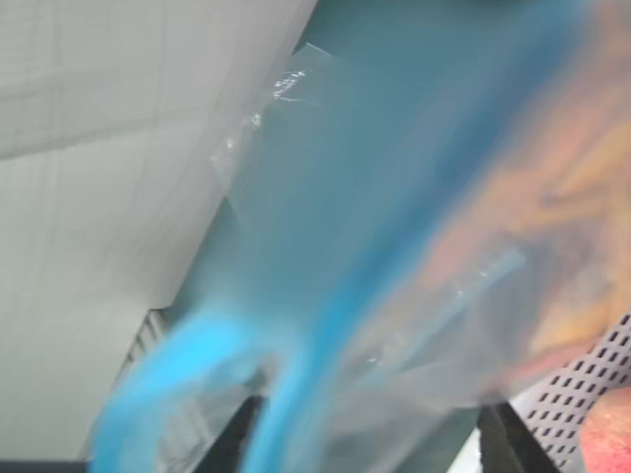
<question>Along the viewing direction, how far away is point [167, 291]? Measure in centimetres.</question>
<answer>Roughly 68.4 centimetres from the viewpoint.</answer>
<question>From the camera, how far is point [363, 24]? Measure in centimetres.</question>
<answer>About 48.0 centimetres from the camera.</answer>
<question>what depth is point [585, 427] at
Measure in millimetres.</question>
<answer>The camera is 229 millimetres from point [585, 427].</answer>
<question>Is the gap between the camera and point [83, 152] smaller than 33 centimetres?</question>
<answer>No.</answer>
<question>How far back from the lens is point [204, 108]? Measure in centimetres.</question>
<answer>About 56.2 centimetres from the camera.</answer>
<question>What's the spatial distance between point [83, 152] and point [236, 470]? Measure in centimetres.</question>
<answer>It comes to 51.0 centimetres.</answer>
